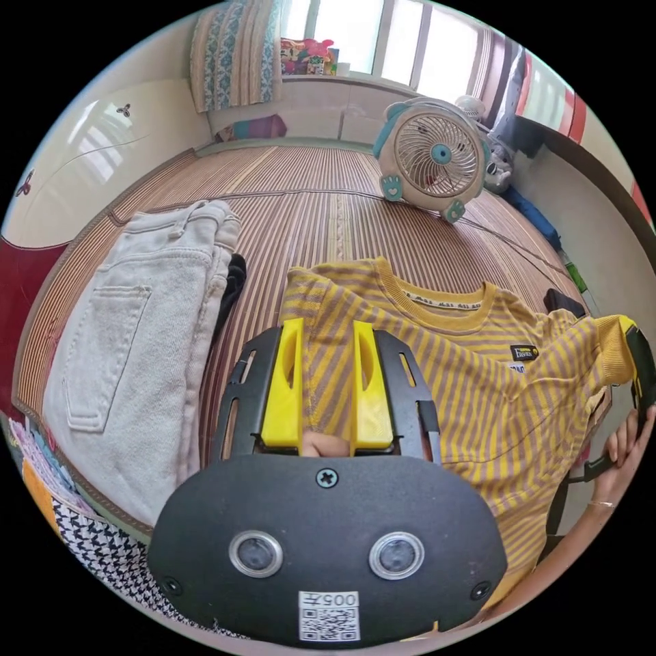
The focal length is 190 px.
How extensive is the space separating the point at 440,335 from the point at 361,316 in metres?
0.110

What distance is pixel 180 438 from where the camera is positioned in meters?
0.089

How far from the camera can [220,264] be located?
148 mm

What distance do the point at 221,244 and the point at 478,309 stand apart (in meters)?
0.357

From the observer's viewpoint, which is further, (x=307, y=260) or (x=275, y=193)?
(x=275, y=193)

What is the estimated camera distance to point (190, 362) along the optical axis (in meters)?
0.116

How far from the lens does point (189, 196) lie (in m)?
0.374

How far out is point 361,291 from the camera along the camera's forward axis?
8.88 inches

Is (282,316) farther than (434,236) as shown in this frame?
No

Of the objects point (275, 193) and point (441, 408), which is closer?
point (441, 408)

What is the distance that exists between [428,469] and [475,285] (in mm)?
359

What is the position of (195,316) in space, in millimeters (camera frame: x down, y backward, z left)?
(-12, -116, 95)

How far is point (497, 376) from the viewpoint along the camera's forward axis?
0.664ft

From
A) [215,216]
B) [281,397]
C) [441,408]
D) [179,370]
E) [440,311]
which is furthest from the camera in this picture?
[440,311]

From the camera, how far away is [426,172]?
1.015 ft

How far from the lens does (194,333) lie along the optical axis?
12.2 cm

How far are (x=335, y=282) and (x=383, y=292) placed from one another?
0.201 ft

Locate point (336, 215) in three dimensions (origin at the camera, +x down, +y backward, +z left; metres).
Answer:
(-0.221, -0.324, -0.013)

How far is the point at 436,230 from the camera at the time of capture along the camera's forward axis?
1.162ft

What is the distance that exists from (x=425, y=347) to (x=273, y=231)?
0.291 m

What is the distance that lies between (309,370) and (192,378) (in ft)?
0.333

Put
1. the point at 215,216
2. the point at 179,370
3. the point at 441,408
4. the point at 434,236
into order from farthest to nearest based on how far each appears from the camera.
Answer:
the point at 434,236 > the point at 441,408 > the point at 215,216 > the point at 179,370

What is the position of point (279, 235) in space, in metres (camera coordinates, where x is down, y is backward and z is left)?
(-0.159, -0.284, 0.081)
